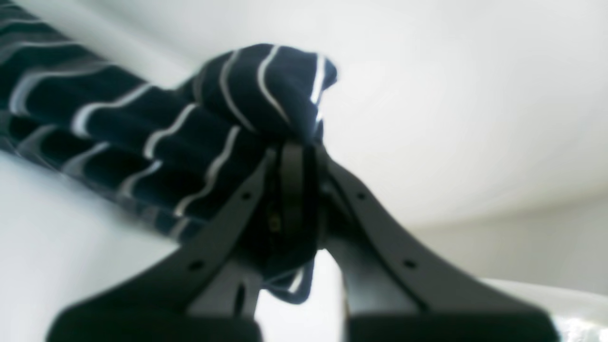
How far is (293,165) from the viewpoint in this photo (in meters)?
0.100

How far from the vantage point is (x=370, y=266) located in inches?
2.60

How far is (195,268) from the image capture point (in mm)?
58

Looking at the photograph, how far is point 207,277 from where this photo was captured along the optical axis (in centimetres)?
5.4

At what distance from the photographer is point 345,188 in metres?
0.088

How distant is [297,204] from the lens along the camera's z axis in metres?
0.098

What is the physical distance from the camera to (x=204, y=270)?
56 millimetres

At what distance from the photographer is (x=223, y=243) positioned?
65mm

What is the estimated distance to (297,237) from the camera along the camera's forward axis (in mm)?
102
